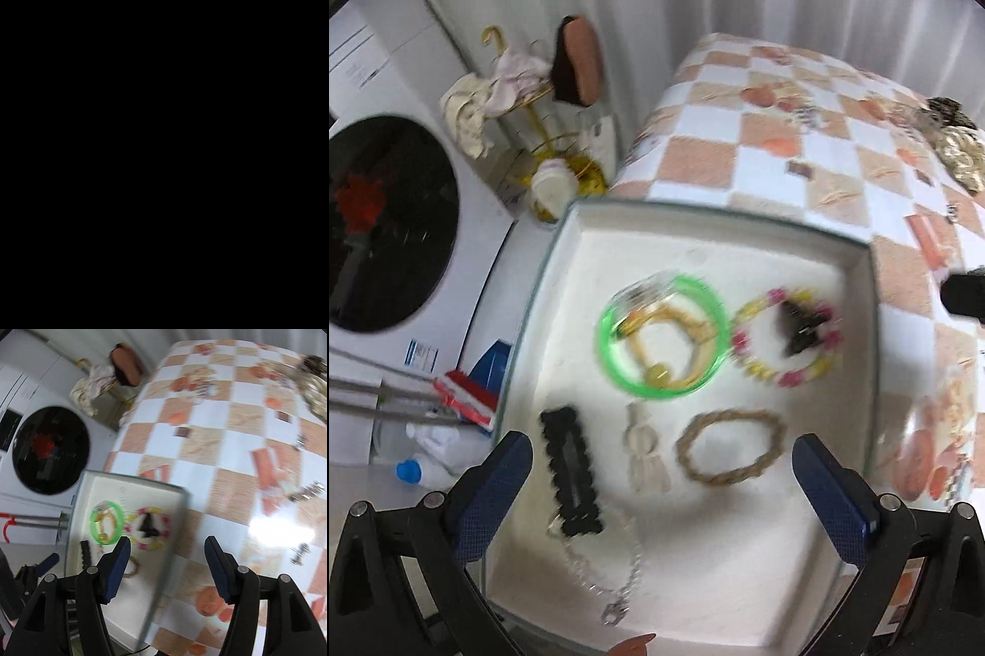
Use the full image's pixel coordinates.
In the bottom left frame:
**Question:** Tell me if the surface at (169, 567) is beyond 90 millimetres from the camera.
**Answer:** Yep.

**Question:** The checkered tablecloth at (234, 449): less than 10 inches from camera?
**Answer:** Yep.

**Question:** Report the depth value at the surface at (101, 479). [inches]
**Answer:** ~11.4 inches.

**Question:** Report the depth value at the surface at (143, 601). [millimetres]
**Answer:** ~201 millimetres.

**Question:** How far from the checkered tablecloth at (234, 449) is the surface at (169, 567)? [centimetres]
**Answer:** ~19.3 centimetres.

